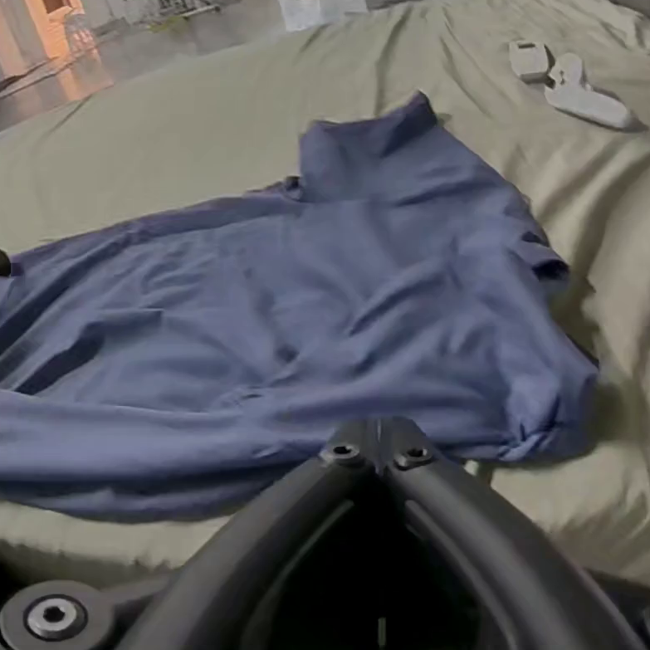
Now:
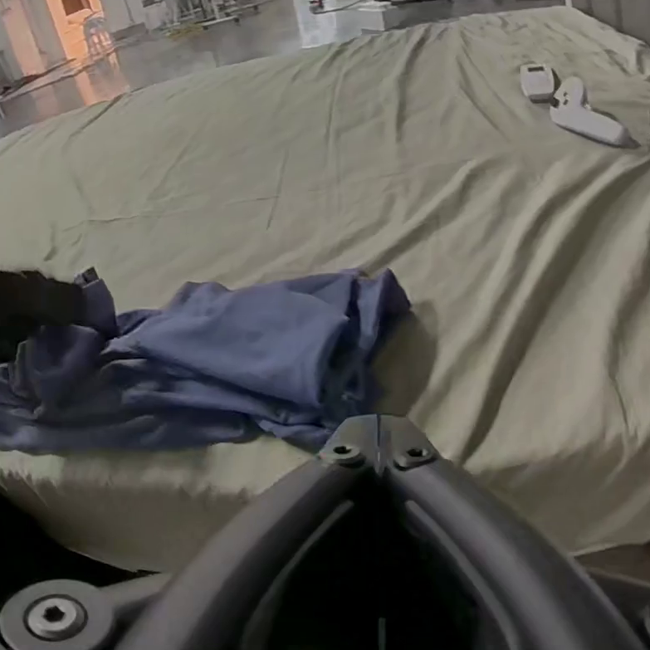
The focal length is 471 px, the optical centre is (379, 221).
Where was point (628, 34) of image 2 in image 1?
[624, 6]
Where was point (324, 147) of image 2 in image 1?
[296, 142]
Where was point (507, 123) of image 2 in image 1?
[498, 107]
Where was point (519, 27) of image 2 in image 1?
[506, 2]
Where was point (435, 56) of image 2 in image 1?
[417, 37]
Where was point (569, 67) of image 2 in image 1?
[563, 43]
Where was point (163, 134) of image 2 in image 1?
[129, 135]
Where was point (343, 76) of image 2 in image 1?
[319, 62]
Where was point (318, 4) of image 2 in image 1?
out of view
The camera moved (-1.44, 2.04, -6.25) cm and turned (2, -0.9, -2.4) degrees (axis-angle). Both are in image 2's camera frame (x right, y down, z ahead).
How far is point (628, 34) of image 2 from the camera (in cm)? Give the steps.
In image 1: (624, 6)
Lens distortion: too large to triangulate
Depth ≈ 83.4 cm
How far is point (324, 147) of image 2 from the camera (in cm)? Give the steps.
In image 1: (296, 142)
Lens distortion: small
Corrected for the turn = (296, 142) rotated by (-2, 0.9, 2.4) degrees = (307, 156)
Parallax in x = 307 − 324 = -17 px
Pixels from centre = 307 − 379 = -72 px
Depth = (focal length × move right − pixels from centre × move ahead) ÷ parallax = (471 × (-1.44) − (-72) × (-6.25)) ÷ (-17) = (-678.24 − 450) ÷ (-17) = -1128.24 ÷ (-17) = 66.4 cm
